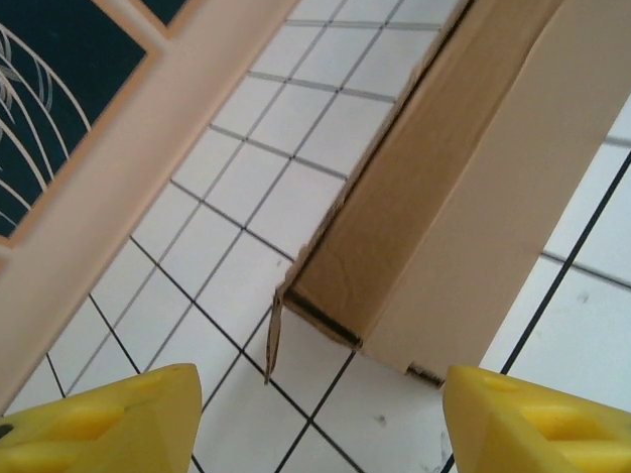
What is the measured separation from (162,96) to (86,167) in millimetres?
146

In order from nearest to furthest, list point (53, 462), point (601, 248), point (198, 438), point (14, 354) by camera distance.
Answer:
1. point (53, 462)
2. point (601, 248)
3. point (198, 438)
4. point (14, 354)

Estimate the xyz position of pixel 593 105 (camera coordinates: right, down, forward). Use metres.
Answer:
(0.174, -0.082, 0.248)

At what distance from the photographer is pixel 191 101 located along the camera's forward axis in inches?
23.63

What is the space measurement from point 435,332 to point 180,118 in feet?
1.741

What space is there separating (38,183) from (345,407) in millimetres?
478

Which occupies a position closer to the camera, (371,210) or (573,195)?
(371,210)

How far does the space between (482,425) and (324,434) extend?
0.858 feet

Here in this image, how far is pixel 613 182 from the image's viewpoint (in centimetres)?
27.6

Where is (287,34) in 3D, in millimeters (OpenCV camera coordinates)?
(-41, -299, 590)

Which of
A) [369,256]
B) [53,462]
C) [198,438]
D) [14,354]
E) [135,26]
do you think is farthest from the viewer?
[14,354]

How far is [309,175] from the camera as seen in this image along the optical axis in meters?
0.437

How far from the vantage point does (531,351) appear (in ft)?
0.845

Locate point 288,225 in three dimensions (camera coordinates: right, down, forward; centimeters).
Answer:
(-2.8, -1.2, 42.0)

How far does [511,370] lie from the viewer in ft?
0.850

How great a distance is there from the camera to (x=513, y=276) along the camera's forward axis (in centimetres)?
25.6

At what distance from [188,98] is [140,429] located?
606 mm

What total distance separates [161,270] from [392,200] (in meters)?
0.411

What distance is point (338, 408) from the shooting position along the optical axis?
0.308m

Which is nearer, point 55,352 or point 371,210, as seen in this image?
point 371,210

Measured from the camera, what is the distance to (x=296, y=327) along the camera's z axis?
0.361 meters

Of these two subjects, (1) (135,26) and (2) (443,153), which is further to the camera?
(1) (135,26)

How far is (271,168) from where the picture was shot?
0.476 meters
